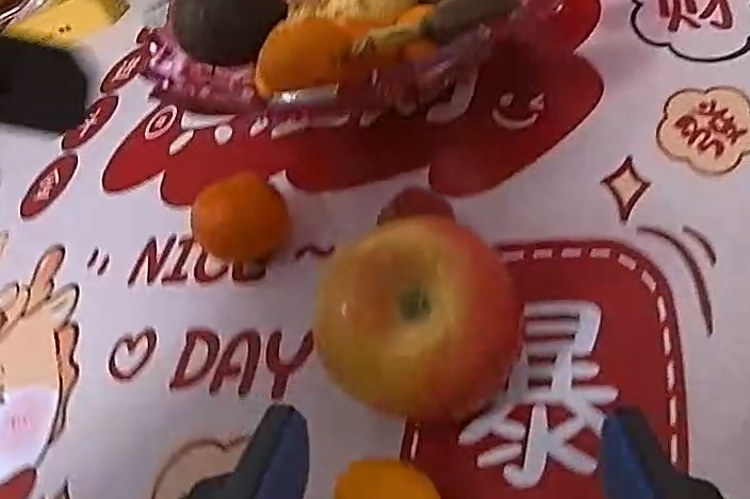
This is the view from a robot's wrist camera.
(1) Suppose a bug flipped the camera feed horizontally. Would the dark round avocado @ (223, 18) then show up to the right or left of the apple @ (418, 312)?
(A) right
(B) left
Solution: (A) right
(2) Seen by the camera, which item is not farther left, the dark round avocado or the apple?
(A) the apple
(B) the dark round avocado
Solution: (A) the apple
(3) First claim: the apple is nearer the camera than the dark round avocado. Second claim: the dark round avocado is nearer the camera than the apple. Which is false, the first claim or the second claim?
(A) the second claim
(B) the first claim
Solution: (A) the second claim
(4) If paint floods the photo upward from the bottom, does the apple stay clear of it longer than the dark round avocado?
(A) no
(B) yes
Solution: (A) no
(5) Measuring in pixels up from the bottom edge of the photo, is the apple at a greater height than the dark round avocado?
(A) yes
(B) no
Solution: (B) no
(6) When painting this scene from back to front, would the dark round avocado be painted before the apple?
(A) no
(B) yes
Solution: (B) yes
